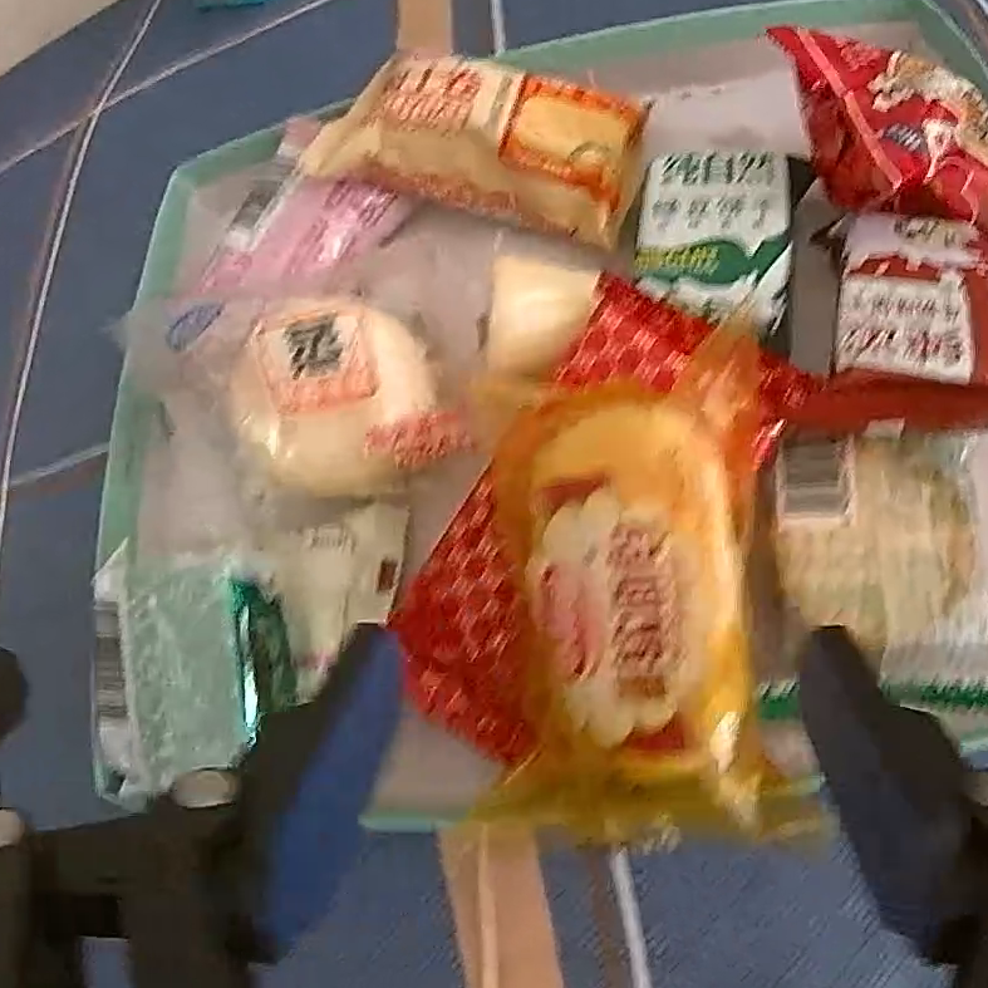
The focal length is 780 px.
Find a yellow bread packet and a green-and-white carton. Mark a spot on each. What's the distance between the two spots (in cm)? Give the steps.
Yellow bread packet: pixel (637, 603), depth: about 12.6 cm
Green-and-white carton: pixel (718, 226), depth: about 19.8 cm
Gap across the image: about 8.7 cm
Depth gap = 19.8 - 12.6 = 7.2 cm
Straight-line distance = sqrt(gap across the image^2 + depth gap^2) = sqrt(8.7^2 + 7.2^2) = 11.3 cm
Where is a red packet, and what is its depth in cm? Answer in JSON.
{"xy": [480, 615], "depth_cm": 18.1}
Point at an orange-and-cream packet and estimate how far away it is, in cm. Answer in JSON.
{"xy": [492, 151], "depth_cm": 21.1}
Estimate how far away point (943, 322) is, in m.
0.164
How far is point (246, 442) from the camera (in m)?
0.184
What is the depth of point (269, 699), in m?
0.164
